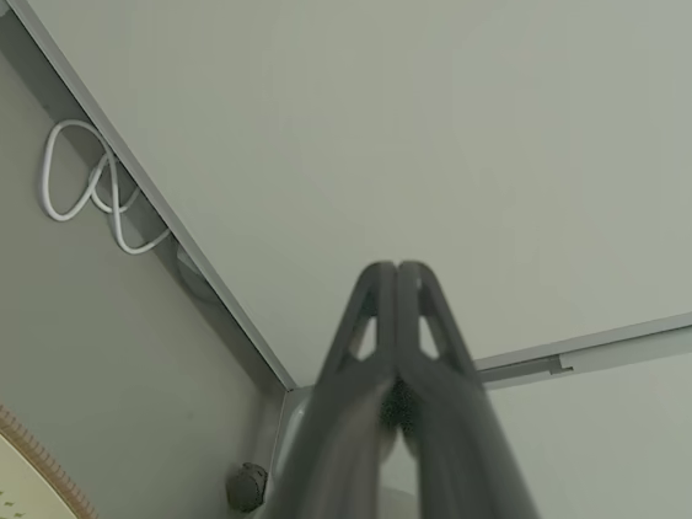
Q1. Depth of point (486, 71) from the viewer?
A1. It's roughly 636 millimetres from the lens.

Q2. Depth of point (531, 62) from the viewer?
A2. It's roughly 622 millimetres from the lens.

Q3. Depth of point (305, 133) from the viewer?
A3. It's roughly 708 millimetres from the lens.

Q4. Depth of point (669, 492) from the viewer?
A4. It's roughly 1013 millimetres from the lens.

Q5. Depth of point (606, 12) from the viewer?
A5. It's roughly 581 millimetres from the lens.

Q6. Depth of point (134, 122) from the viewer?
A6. It's roughly 728 millimetres from the lens.

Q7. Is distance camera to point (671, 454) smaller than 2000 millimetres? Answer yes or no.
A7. Yes

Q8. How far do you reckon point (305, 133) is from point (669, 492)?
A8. Roughly 891 millimetres in a straight line.

